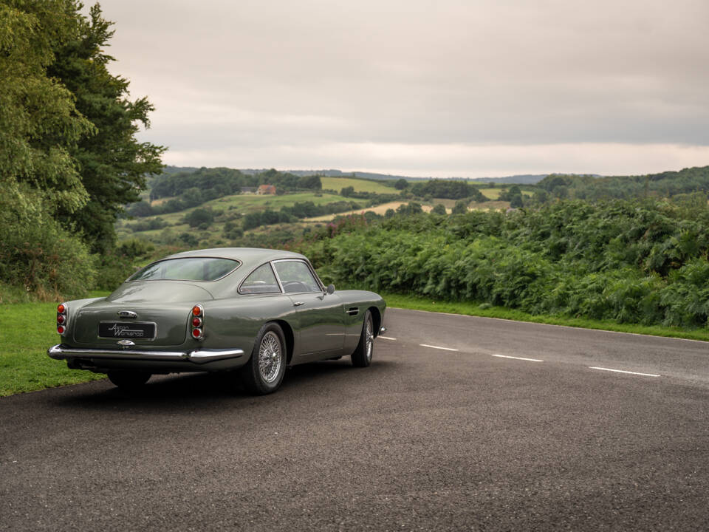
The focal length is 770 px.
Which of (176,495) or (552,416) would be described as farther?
(552,416)

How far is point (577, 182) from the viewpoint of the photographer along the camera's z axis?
37875 mm

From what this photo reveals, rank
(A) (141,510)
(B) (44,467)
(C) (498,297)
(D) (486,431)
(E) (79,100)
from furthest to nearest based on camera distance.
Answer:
(E) (79,100), (C) (498,297), (D) (486,431), (B) (44,467), (A) (141,510)

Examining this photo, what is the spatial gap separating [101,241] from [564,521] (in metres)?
38.5

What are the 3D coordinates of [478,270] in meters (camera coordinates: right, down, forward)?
(4.21, 0.14, 26.11)

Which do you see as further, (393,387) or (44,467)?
(393,387)

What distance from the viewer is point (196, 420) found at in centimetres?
723

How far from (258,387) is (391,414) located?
1.67 metres

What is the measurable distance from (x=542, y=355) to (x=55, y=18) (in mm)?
18408

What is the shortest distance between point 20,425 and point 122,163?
1339 inches

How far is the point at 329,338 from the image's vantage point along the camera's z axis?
32.8ft

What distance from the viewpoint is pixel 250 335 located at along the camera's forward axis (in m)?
8.23

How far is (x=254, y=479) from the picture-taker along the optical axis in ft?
17.4

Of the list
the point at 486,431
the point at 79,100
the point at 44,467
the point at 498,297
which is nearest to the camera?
the point at 44,467

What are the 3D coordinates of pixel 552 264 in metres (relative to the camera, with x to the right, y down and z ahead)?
(6.54, -0.04, 25.45)

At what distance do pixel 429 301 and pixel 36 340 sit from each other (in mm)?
17121

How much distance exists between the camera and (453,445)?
6.33 m

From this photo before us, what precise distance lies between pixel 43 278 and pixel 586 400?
820 inches

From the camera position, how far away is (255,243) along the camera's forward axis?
191 feet

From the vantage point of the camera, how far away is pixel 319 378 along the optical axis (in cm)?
1012

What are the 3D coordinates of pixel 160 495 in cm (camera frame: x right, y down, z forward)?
(-124, 146, 493)

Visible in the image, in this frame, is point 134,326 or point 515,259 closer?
point 134,326

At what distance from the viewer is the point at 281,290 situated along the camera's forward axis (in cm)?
931
